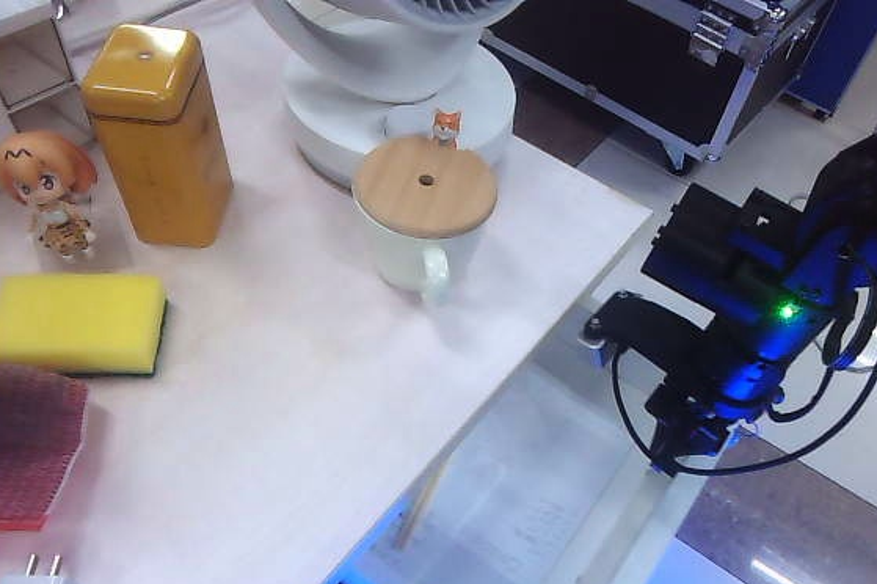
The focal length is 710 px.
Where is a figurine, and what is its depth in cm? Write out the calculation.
Location: (41, 168)
Opposite edges: (31, 207), (94, 166)
Size in pixels = sqrt((94 - 31)^2 + (207 - 166)^2) = 75 px
Physical size: about 5.0 cm
Depth = focal length * physical size / size in pixels = 710 * 5.0 / 75 = 47.3 cm
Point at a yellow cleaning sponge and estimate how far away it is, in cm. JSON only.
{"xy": [61, 322], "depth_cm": 47.0}
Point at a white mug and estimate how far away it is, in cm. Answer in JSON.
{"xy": [411, 262], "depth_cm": 52.1}
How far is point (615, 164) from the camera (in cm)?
187.5
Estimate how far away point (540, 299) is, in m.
0.58
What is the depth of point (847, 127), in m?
2.11
